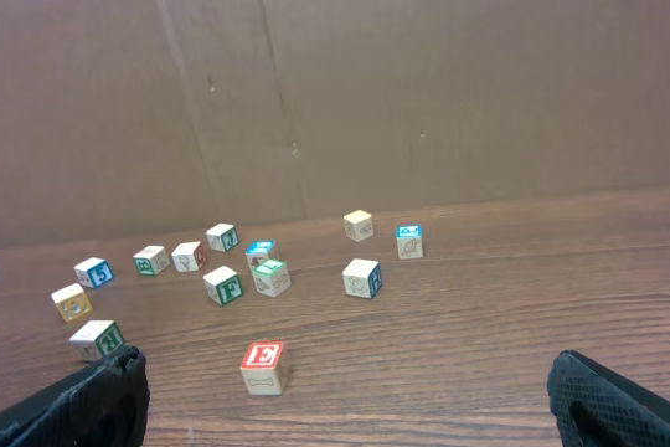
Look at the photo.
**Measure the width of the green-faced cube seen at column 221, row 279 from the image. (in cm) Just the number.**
3.7

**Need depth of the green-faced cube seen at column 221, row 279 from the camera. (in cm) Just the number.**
45.6

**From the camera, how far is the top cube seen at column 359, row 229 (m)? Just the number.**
0.547

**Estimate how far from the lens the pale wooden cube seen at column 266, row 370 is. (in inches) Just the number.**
12.7

